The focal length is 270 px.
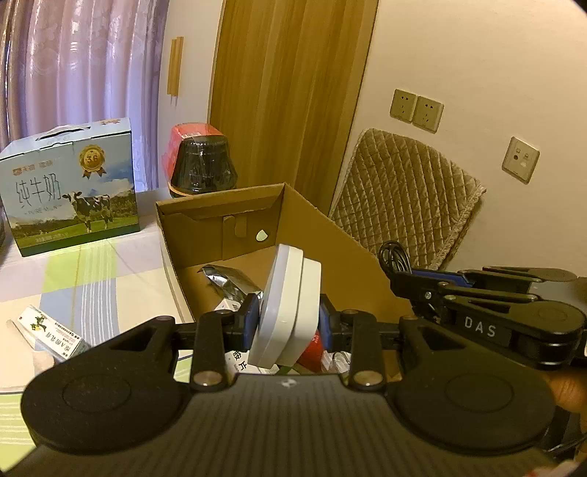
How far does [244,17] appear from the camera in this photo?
48.4 centimetres

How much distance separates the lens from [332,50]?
66.4 centimetres

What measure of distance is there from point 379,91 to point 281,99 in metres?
0.328

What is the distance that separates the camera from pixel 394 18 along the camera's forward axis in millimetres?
609

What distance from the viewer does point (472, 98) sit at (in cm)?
52.0

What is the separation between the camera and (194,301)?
372mm

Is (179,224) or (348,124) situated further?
(348,124)

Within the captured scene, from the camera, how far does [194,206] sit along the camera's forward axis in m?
0.368

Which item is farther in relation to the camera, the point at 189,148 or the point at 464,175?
the point at 464,175

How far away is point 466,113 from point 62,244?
0.960 meters

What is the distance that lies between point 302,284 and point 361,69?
0.864 m

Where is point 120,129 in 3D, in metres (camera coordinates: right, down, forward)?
(-0.278, -0.171, 0.368)

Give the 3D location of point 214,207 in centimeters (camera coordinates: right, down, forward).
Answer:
(-10.7, -3.8, 38.7)

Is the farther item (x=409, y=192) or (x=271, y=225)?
(x=409, y=192)

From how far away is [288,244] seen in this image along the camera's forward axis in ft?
1.545

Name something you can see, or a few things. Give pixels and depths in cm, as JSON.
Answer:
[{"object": "square plastic case", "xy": [290, 312], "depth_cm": 12.4}, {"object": "tabletop", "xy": [92, 279], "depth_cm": 35.6}, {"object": "quilted chair cushion", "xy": [404, 198], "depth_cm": 70.8}, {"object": "open cardboard box", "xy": [330, 235], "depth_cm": 37.0}, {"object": "milk carton box", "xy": [70, 187], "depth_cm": 34.6}]

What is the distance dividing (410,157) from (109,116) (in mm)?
1293

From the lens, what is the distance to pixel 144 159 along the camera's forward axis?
1246mm
